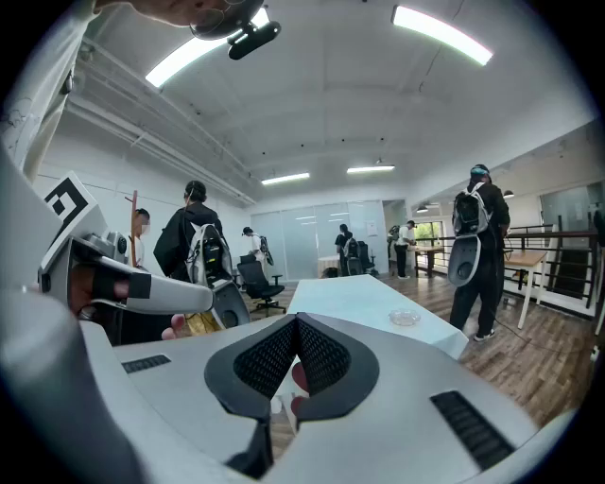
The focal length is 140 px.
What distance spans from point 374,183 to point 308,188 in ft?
6.797

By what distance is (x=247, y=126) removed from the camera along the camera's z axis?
2217 mm

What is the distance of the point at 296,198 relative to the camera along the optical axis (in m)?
4.194

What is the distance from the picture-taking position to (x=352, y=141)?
3.025 meters

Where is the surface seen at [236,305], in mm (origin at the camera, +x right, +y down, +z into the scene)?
(-536, 524, 1063)

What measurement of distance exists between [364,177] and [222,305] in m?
4.677

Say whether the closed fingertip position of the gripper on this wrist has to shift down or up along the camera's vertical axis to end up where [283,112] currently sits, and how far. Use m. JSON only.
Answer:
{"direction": "up", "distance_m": 2.408}

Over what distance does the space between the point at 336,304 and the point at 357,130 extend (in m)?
3.602

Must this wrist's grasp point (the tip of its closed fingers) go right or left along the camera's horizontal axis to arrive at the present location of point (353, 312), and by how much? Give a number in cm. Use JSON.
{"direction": "right", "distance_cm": 29.7}

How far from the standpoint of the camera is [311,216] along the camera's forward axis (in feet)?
13.642

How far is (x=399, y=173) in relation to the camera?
3.856 m

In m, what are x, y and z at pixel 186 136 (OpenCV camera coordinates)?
(-2.126, -1.948, 1.844)

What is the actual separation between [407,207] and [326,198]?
264.3 centimetres

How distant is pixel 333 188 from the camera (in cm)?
410.0

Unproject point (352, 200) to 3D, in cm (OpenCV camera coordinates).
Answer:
(149.4, -123.4, 405.9)

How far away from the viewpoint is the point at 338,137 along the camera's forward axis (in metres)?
2.881

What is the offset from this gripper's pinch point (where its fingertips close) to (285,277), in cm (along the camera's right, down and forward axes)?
(-50.4, 100.6, 409.1)

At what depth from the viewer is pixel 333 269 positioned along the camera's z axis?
3.609m

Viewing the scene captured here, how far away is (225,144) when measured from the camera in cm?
256.0

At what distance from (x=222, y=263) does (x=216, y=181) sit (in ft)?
8.128

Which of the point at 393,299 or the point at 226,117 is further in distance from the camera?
the point at 226,117

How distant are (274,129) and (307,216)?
2.398 meters

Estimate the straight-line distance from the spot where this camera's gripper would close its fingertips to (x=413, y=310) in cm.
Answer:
84.1

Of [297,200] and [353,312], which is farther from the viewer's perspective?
[297,200]

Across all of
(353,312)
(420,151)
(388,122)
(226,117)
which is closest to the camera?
(353,312)

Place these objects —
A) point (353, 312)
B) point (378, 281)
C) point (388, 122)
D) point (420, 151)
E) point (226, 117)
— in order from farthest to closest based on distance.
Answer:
point (420, 151) → point (388, 122) → point (226, 117) → point (378, 281) → point (353, 312)

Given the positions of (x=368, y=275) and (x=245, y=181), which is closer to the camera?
(x=368, y=275)
